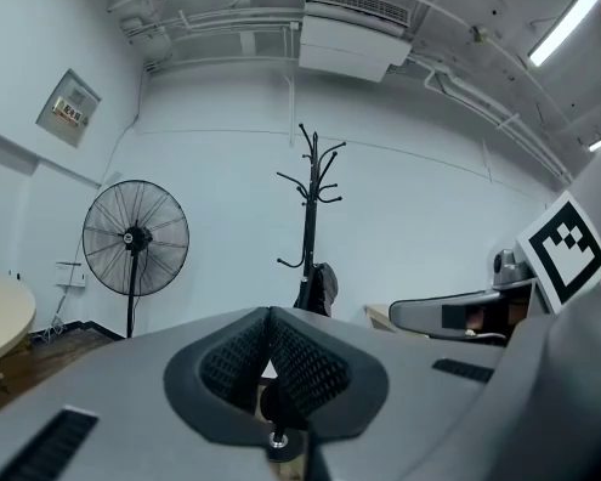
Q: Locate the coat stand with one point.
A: 307,228
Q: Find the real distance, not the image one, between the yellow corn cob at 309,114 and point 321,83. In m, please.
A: not in view
